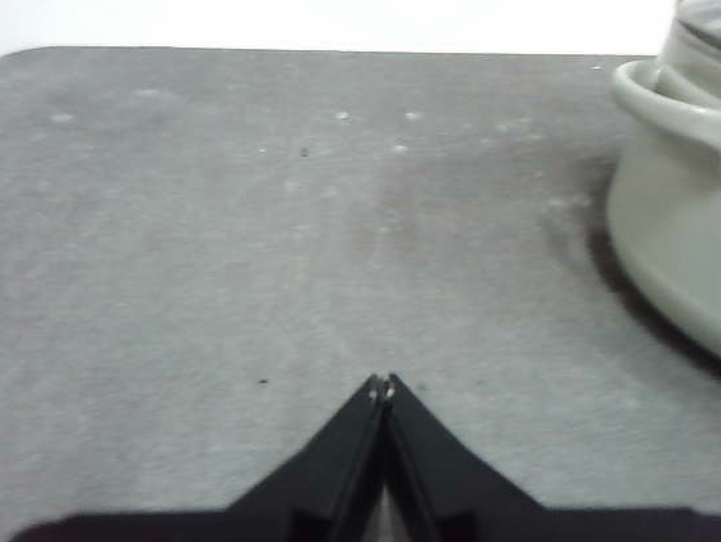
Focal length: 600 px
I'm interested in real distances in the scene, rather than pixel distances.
### Find the distance between the spot at (231,125) and the spot at (545,429).
Best guess: 377mm.

### Please determine how far apart the spot at (519,95) and the spot at (439,77) are.
~93mm

### i need the depth for the spot at (545,429)
The depth is 257mm.

### If you stretched a string from the spot at (273,334) straight to the spot at (65,359), how long would it be?
Somewhere around 97mm.

